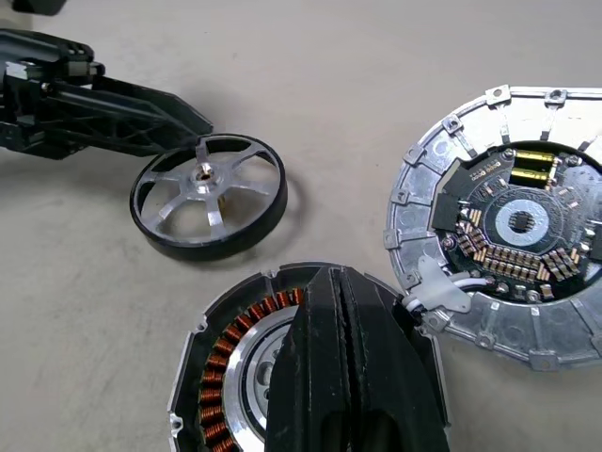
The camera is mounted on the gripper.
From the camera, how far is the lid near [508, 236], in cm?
10.9
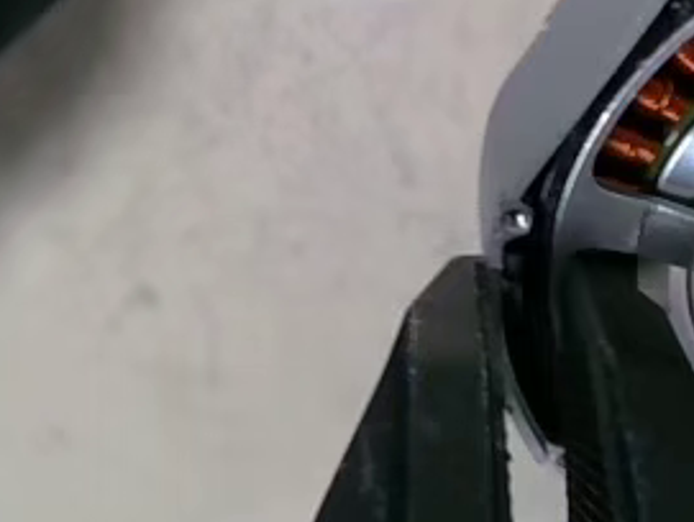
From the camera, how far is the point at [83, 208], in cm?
23.3
